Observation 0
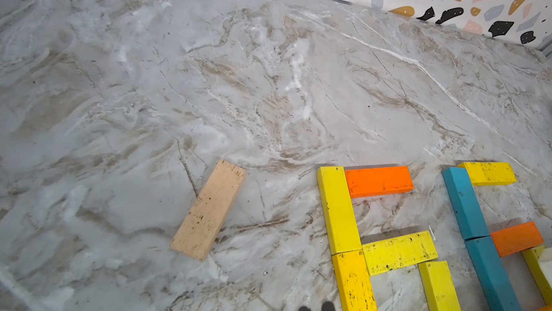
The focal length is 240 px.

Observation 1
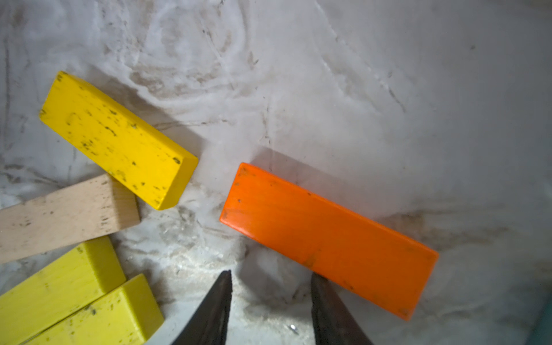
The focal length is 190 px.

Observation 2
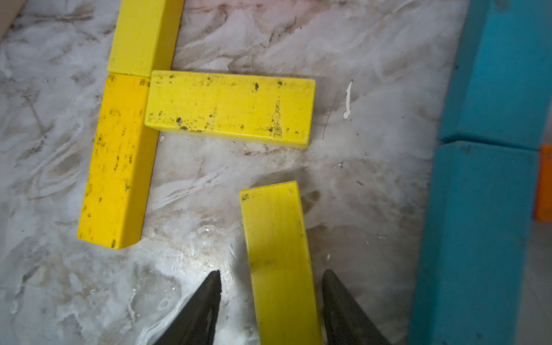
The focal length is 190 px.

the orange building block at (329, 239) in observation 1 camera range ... 8.2 cm
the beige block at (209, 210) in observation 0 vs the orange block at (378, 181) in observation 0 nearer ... the beige block
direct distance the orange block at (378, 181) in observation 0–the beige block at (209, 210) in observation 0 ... 18.7 cm
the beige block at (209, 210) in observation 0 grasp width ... 3.0 cm
